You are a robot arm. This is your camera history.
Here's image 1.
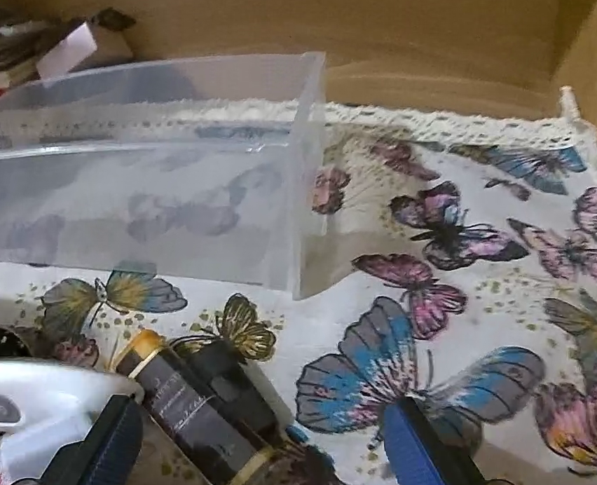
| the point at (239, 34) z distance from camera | 15.5 in |
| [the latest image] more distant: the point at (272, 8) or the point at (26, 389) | the point at (272, 8) |
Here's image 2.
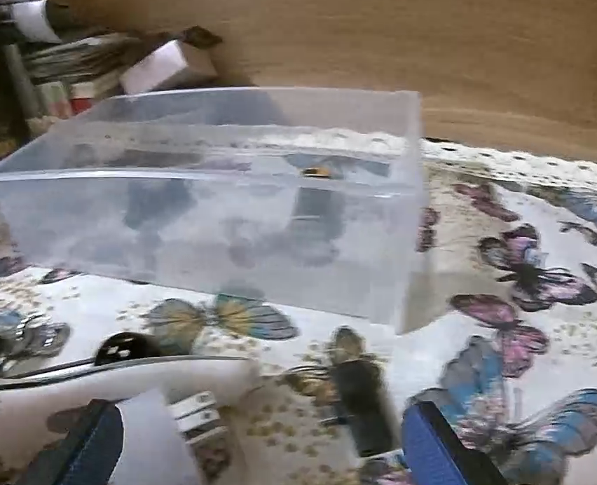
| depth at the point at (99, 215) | 8.5 in |
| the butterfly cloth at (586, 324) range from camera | 7.7 in |
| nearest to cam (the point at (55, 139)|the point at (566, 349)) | the point at (566, 349) |
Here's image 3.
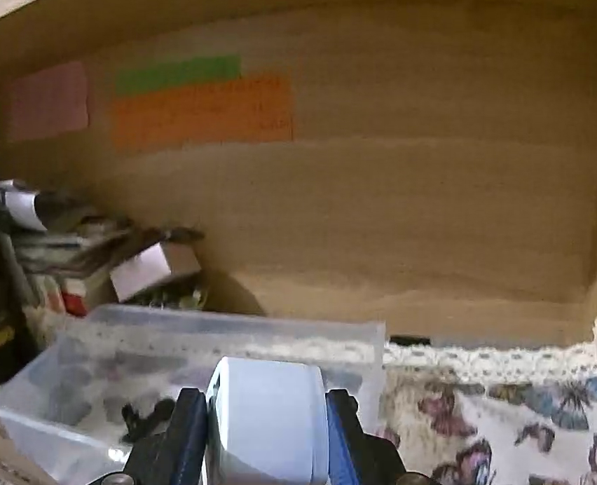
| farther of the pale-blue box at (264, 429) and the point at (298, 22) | the point at (298, 22) |
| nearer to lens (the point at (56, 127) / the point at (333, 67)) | the point at (333, 67) |
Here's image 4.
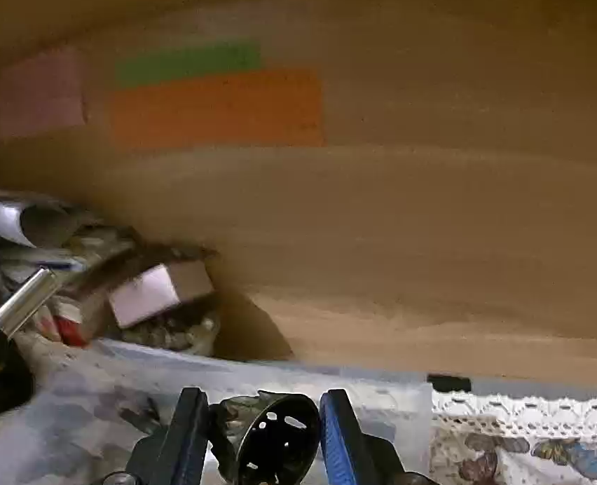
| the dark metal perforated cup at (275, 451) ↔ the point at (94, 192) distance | 15.3 in |
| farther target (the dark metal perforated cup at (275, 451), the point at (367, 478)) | the dark metal perforated cup at (275, 451) |
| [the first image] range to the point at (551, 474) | 4.6 in |
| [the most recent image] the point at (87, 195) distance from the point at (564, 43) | 18.4 in |
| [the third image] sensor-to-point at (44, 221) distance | 15.3 in |
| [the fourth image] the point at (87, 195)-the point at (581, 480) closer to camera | the point at (581, 480) |
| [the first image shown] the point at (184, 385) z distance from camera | 5.5 in |
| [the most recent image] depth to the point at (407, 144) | 13.0 in |
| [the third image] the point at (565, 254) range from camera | 15.2 in |
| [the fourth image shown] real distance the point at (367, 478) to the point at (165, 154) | 14.2 in |
